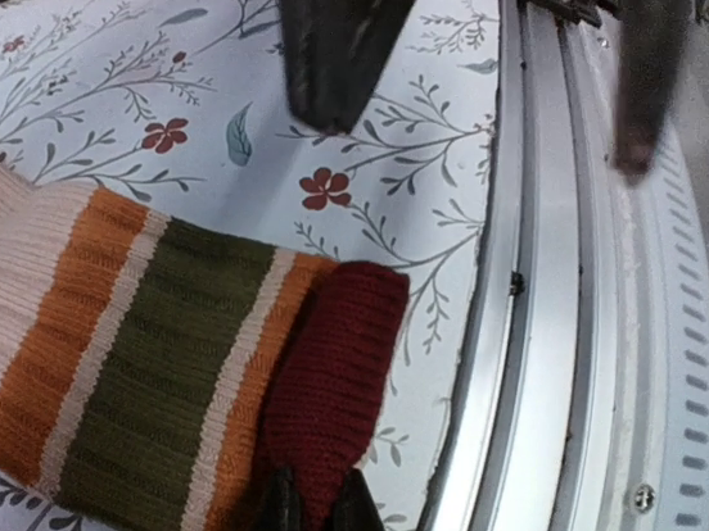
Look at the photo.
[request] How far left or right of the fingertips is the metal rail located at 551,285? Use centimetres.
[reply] Right 8.4cm.
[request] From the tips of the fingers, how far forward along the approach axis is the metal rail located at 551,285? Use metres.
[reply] 0.063m.
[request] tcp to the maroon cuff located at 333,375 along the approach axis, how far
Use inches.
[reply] 0.5in.
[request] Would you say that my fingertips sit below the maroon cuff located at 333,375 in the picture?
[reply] Yes.
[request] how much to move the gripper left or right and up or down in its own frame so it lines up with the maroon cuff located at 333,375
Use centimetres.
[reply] Right 0.3cm, then up 2.6cm.
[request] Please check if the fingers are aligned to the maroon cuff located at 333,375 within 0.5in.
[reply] No.
